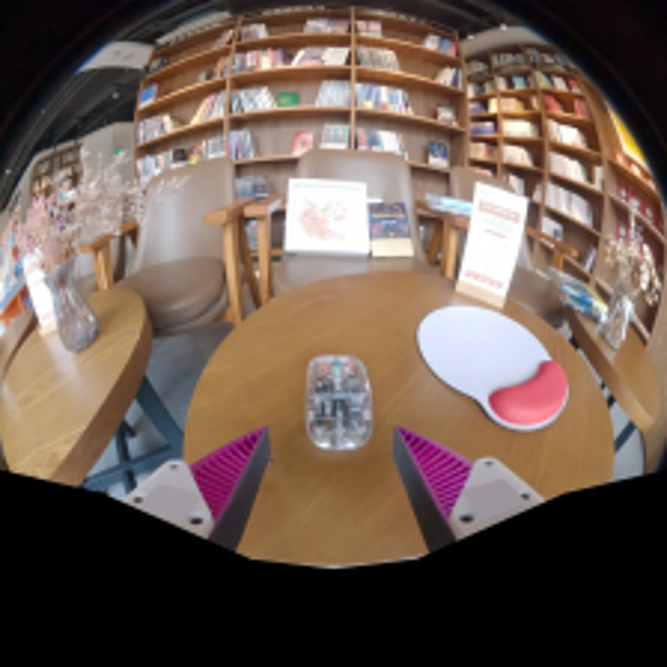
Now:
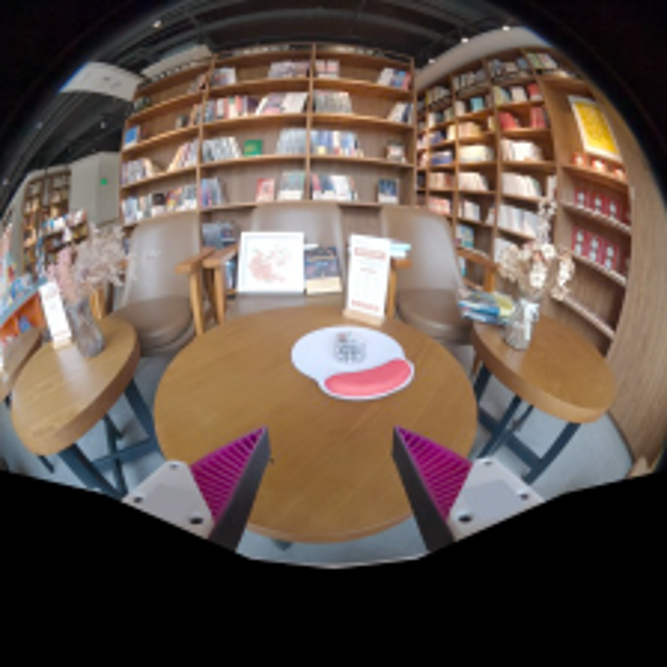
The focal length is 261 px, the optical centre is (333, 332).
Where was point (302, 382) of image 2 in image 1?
[458, 403]
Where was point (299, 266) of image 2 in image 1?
[362, 223]
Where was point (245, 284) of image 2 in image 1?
[295, 241]
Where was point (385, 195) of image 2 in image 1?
[436, 157]
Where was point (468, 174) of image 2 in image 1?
[513, 147]
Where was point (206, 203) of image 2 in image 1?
[236, 157]
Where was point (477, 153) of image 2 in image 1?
[522, 128]
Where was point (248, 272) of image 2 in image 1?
[298, 227]
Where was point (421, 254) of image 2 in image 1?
hidden
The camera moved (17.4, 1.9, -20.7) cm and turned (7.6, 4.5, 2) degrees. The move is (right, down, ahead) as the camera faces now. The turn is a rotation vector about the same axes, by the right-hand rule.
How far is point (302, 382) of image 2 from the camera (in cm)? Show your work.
Match in image 1: (458, 403)
Lens distortion: too large to triangulate
Depth by eye ≈ 45.9 cm
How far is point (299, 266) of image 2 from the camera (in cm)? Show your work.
Match in image 1: (362, 223)
Lens distortion: too large to triangulate
Depth by eye ≈ 113.9 cm
